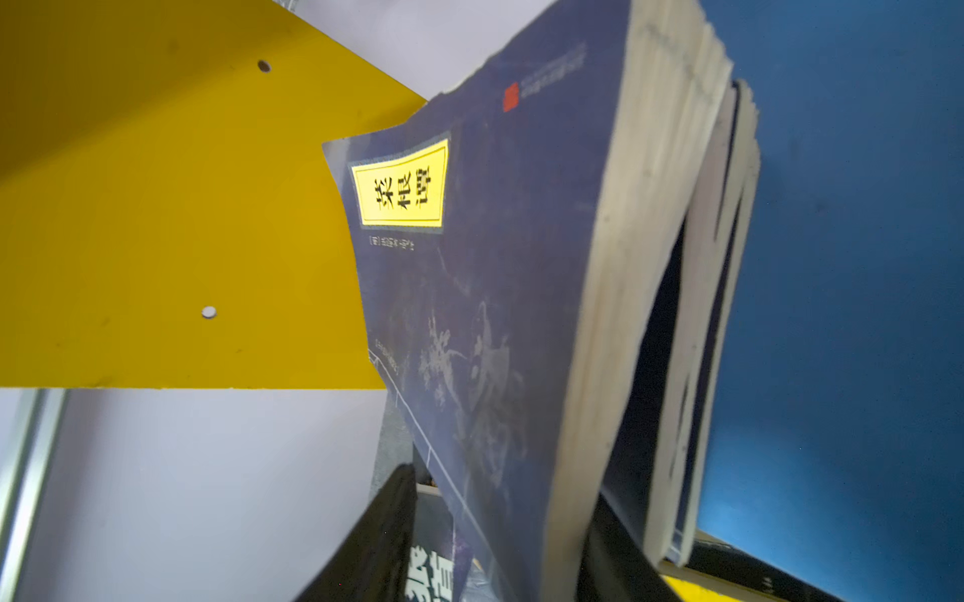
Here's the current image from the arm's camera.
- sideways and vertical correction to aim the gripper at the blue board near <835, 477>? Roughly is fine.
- Needs 10 centimeters right and 0 centimeters up to point at the blue board near <835, 477>.
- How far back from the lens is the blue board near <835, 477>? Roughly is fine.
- 9 centimeters.
